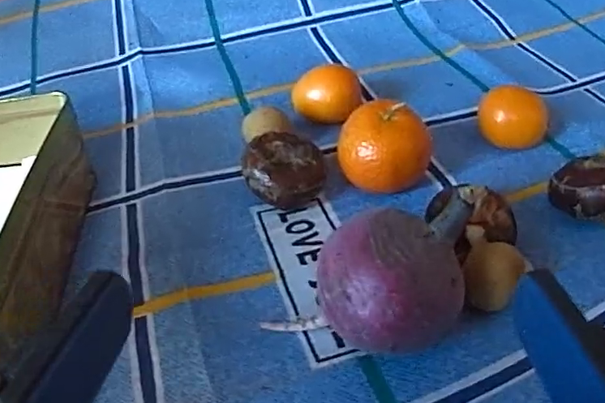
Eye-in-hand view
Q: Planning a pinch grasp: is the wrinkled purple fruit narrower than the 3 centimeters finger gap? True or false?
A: False
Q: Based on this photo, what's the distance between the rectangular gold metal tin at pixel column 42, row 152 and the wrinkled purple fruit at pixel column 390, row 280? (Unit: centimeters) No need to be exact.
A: 16 centimeters
